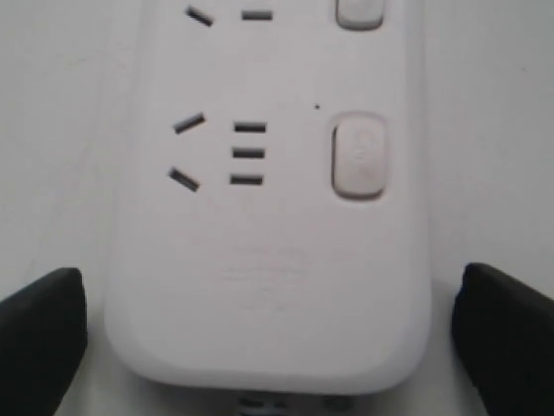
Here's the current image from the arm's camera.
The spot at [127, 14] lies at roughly 151 mm from the camera.
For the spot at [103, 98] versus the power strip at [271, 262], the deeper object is the spot at [103, 98].
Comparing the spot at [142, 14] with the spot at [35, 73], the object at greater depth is the spot at [35, 73].
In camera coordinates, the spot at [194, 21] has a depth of 121 mm.
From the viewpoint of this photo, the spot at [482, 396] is 114 mm away.
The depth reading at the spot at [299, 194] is 109 mm.
